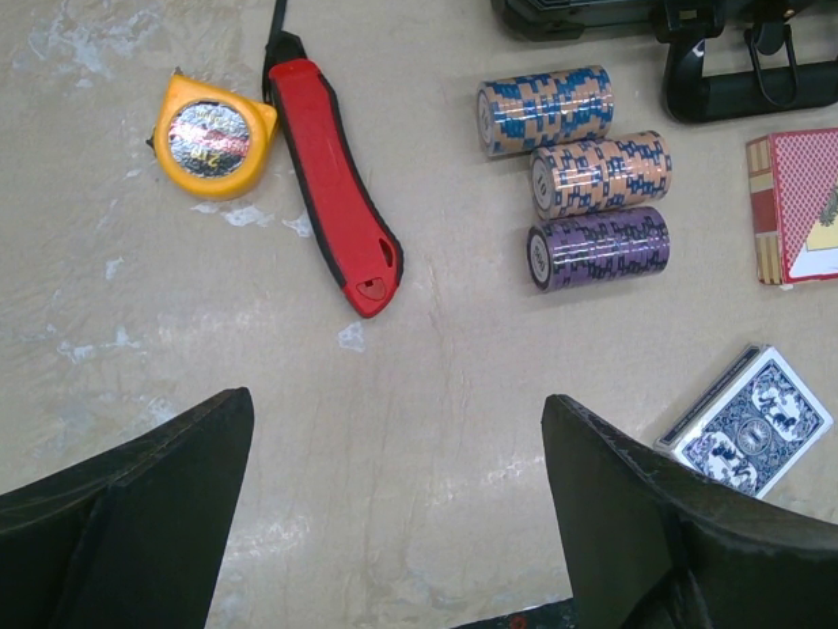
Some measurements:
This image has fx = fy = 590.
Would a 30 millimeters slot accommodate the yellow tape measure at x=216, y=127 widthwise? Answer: No.
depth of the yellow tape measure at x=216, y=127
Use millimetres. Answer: 299
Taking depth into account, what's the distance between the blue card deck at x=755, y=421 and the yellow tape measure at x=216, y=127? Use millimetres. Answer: 348
